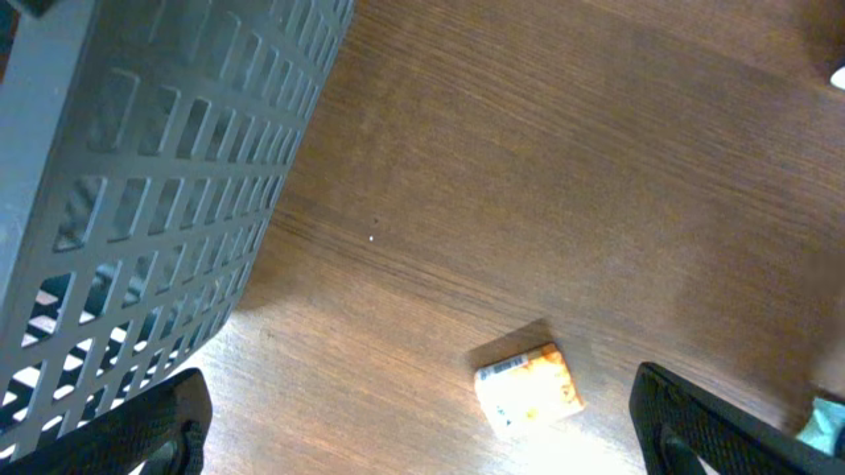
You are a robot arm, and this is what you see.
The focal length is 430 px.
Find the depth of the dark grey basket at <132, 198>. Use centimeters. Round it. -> about 16 centimeters
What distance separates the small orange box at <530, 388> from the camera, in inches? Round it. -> about 14 inches
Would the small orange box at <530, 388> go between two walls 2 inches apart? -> no
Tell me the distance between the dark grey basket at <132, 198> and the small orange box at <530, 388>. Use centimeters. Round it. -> about 30 centimeters
